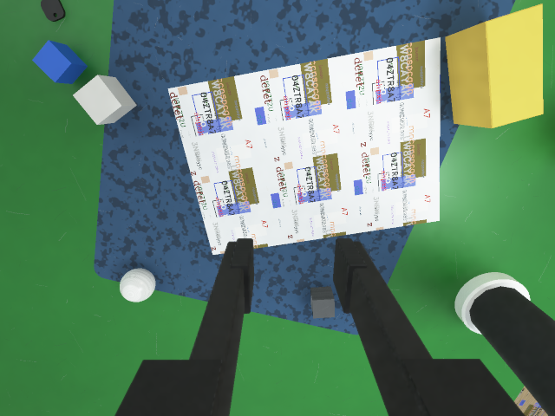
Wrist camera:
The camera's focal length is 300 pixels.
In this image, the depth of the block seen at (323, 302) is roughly 396 millimetres.
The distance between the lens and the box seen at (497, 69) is 268 millimetres.
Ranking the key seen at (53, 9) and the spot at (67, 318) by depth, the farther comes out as the spot at (67, 318).
